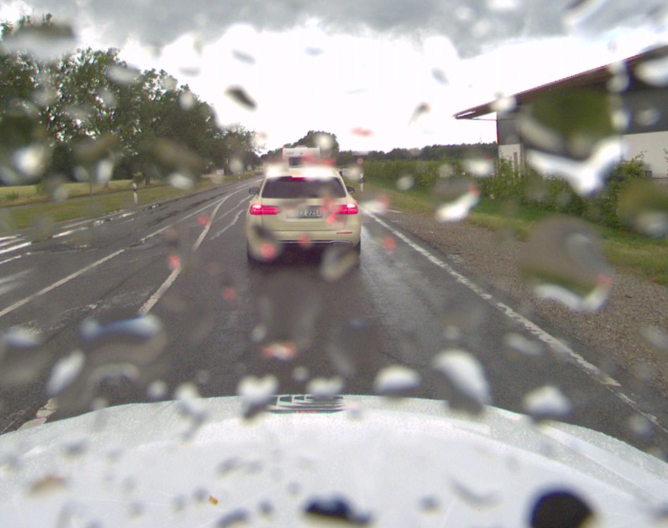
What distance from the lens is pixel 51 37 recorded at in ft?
124

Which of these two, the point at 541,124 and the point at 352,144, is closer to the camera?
the point at 352,144

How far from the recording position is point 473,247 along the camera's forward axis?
39.3 feet

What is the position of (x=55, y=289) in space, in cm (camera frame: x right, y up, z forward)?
(-357, -31, 780)

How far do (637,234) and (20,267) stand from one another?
1277 centimetres

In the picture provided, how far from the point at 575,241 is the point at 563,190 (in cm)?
783

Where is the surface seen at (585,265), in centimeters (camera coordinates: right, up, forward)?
(383, 4, 1002)

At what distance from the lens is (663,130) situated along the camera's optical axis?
41907 mm

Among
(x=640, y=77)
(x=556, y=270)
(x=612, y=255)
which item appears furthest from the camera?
(x=640, y=77)

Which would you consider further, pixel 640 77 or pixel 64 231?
pixel 640 77

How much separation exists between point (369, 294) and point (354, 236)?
855mm

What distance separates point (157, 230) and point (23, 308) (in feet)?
27.7

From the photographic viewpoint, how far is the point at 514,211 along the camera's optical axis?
20.2m

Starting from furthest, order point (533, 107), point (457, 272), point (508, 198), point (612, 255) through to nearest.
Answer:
point (533, 107) → point (508, 198) → point (612, 255) → point (457, 272)

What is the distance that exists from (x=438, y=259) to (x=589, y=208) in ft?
31.4

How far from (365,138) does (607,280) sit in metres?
44.6

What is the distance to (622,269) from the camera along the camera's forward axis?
963cm

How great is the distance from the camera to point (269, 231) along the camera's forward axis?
9.09 meters

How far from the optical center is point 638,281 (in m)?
8.89

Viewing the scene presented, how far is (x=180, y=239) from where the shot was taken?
12743 mm

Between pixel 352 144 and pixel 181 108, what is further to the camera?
pixel 181 108

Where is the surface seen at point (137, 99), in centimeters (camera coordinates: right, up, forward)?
(-1734, 1420, 5159)

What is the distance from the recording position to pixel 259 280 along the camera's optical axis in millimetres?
8253
